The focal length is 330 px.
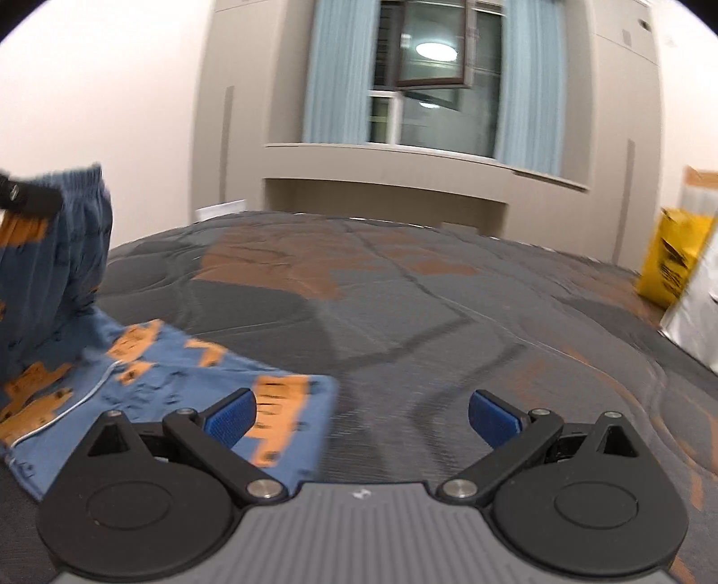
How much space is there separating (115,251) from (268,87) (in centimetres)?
147.6

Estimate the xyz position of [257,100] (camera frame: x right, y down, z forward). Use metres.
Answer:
(-0.613, -1.222, 1.597)

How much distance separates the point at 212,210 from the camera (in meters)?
1.20

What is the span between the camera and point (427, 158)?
1.58 metres

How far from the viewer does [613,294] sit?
0.66m

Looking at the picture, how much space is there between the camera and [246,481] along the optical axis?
2.21 inches

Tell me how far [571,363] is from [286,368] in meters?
0.32

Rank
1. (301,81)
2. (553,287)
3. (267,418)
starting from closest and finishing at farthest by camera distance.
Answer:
(267,418) → (553,287) → (301,81)

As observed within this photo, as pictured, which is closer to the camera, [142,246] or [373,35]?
[142,246]

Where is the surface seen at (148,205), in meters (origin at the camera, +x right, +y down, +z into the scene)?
(-1.233, -0.601, 1.557)

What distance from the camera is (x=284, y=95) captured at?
1741mm

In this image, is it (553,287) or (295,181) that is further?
(295,181)

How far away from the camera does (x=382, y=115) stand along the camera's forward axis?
83.75 inches

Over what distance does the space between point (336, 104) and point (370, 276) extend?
191.4 centimetres

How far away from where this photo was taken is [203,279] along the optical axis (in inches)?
19.40

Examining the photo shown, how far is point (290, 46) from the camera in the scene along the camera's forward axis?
1.61m

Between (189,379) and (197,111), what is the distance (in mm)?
2165
